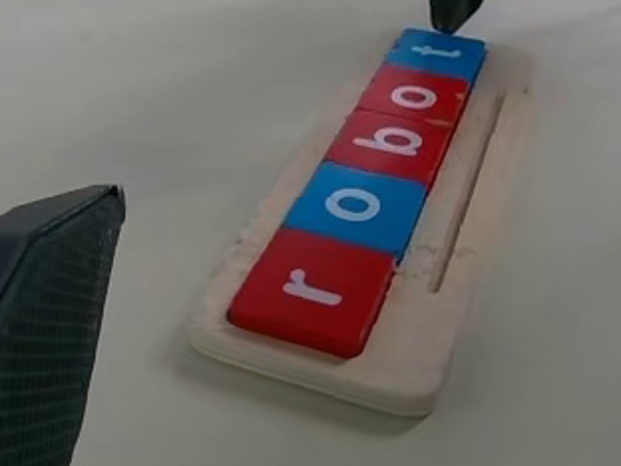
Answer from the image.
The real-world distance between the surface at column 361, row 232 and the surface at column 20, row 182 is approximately 11 centimeters.
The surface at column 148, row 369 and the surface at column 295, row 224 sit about 6 centimeters from each other.
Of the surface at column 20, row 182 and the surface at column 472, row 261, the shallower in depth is the surface at column 472, row 261.
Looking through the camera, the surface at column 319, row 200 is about 23 centimeters away.
